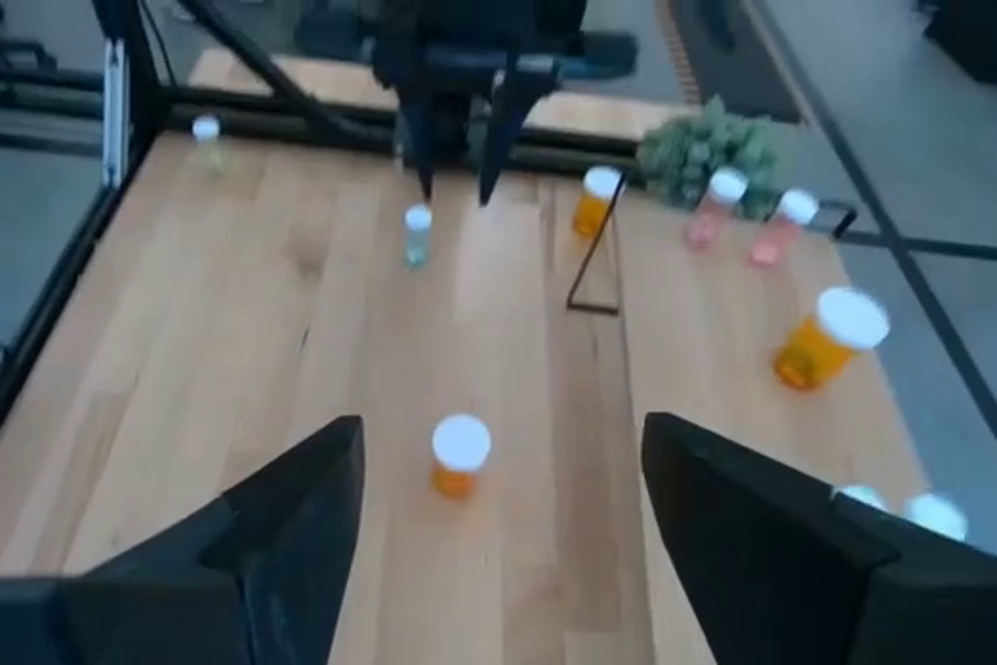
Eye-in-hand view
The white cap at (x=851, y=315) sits 0.39 m from the gripper's fingertips.
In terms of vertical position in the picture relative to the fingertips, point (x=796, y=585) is further down.
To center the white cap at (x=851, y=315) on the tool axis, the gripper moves 0.26 m to the right and 0.07 m down.
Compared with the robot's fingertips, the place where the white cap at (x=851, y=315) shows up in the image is higher.
